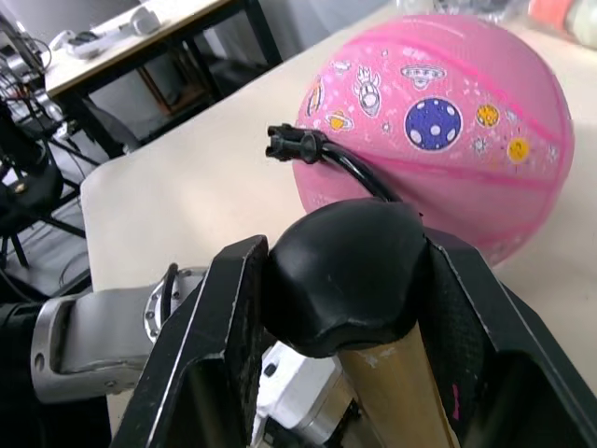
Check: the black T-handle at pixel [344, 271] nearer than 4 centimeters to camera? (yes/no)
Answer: No.
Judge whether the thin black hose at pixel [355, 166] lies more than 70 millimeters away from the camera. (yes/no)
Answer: Yes.
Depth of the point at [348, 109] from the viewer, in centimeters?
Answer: 18.4 centimeters.
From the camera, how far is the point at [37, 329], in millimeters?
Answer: 213 millimeters.
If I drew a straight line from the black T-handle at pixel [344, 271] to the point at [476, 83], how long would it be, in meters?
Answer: 0.136 meters.
